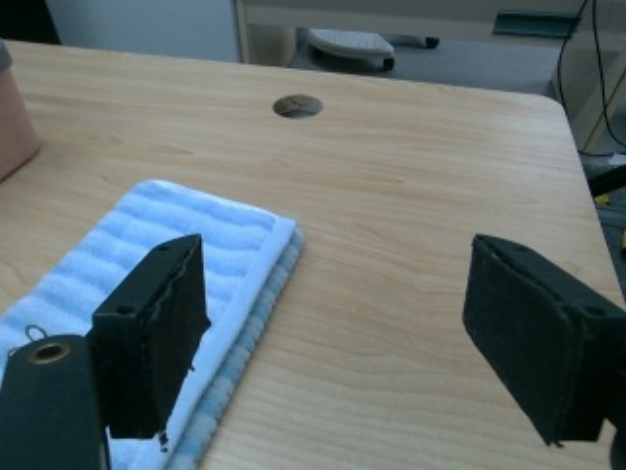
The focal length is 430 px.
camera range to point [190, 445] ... 18 centimeters
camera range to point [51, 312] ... 21 centimeters
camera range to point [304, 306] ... 24 centimeters
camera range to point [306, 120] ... 40 centimeters
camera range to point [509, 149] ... 36 centimeters
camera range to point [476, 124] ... 39 centimeters
